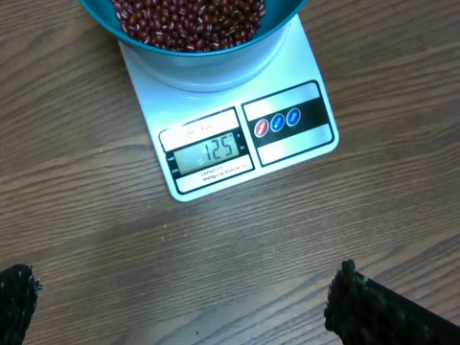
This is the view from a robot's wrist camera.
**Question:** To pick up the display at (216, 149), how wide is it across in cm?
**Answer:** 2.0

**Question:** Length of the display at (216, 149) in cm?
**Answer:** 5.1

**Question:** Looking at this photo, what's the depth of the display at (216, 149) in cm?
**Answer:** 26.2

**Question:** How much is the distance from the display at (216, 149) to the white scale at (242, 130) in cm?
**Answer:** 2.8

